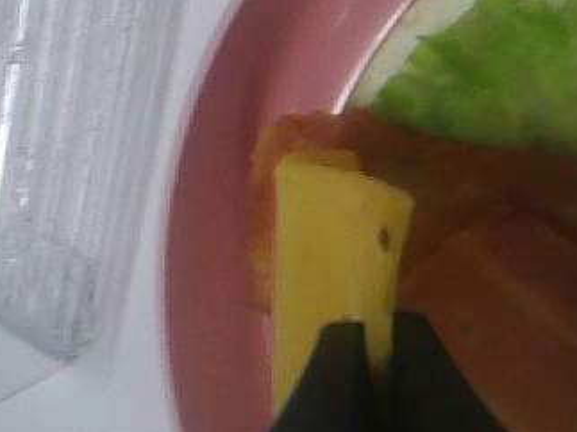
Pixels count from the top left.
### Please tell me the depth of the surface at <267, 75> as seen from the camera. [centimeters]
20 cm.

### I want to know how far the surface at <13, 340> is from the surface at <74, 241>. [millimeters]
43 mm.

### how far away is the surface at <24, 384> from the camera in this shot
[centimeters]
28 cm.

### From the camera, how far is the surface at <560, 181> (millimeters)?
154 mm.

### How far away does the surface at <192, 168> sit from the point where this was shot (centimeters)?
20 cm.

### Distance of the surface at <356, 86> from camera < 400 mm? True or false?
True.

